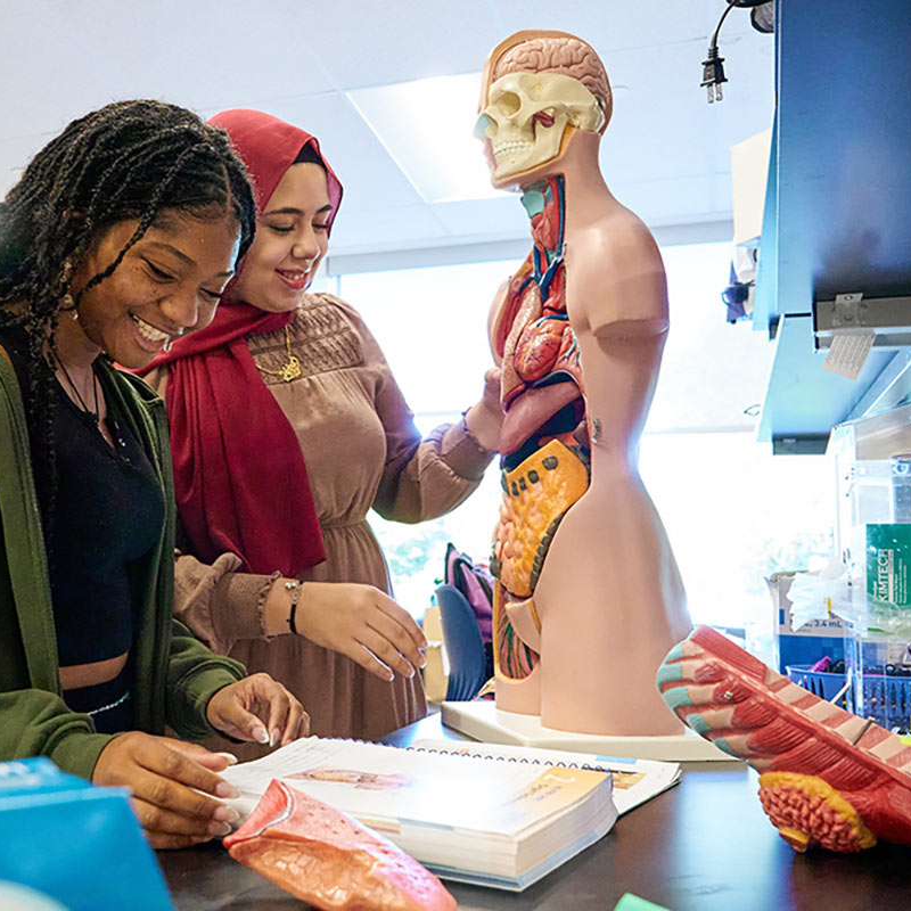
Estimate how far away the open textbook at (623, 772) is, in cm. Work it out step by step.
Endpoints: (409, 745), (681, 774)
Actual span ≈ 28.2 cm
Span in pixels = √((681 - 409)² + (774 - 745)²) = 274 px
Focal length ≈ 1030 px
Distance from the camera = focal length × actual span / span in pixels = 1030 × 28.2 / 274 = 106.0 cm
